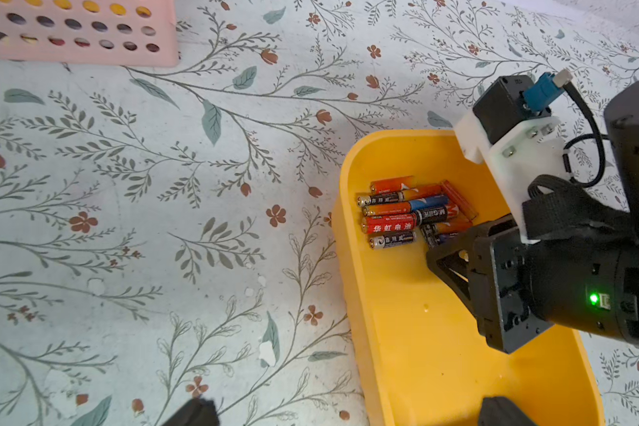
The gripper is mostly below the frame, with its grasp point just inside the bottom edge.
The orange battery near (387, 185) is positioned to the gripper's right.
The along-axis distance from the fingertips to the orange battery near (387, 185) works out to 21.3 centimeters.
